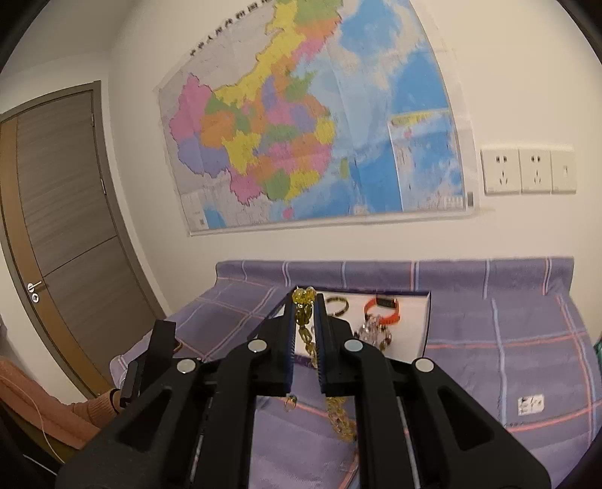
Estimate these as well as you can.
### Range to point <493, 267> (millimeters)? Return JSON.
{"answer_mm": 356}

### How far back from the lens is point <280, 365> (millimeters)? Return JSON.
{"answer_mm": 71}

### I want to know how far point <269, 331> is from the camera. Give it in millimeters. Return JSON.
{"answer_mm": 90}

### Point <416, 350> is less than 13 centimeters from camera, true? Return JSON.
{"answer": false}

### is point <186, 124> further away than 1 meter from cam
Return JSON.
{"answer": false}

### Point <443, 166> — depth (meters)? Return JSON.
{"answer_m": 0.364}

